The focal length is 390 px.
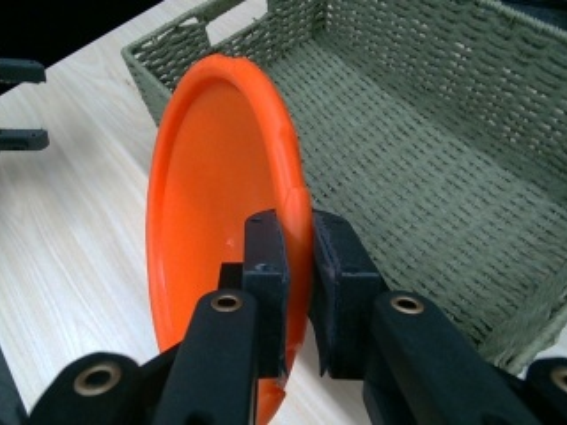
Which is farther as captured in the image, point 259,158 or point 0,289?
point 0,289

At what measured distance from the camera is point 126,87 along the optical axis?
494 mm

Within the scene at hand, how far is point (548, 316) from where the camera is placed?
0.750ft

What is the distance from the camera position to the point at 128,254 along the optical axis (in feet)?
1.236

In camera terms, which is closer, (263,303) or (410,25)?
(263,303)

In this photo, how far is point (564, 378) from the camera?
2.27 inches

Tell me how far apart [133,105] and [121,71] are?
72 millimetres

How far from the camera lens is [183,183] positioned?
23.0cm

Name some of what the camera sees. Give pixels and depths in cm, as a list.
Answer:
- orange plate (222, 186): 19.8 cm
- open basket (449, 133): 41.3 cm

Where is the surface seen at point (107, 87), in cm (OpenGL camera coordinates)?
(-23.6, 16.7, -49.7)

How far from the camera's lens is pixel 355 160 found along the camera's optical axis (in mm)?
407

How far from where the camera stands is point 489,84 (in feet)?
1.236

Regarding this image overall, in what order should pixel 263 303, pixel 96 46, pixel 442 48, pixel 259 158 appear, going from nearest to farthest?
pixel 263 303 → pixel 259 158 → pixel 442 48 → pixel 96 46

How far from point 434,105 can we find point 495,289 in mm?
206

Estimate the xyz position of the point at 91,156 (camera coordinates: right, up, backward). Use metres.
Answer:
(-0.230, 0.067, -0.443)

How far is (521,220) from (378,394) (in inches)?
13.87

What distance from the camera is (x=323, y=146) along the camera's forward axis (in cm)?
41.9

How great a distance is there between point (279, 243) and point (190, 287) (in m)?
0.155
